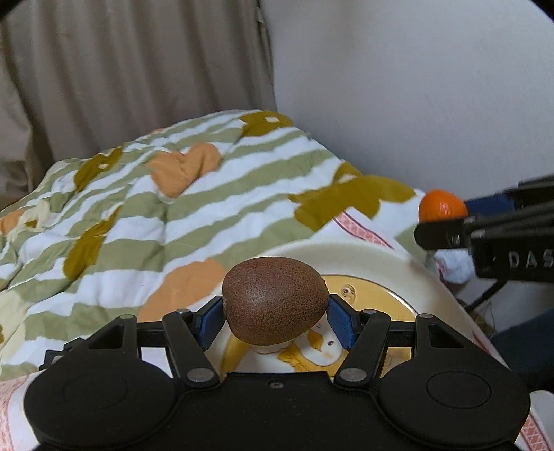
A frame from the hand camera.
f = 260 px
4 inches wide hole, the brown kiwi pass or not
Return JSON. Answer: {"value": true}
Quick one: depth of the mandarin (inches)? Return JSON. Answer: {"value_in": 5.4}
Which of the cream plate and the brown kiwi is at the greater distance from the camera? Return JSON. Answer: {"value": "cream plate"}
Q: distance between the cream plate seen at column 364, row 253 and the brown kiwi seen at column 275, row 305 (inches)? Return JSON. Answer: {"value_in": 4.2}
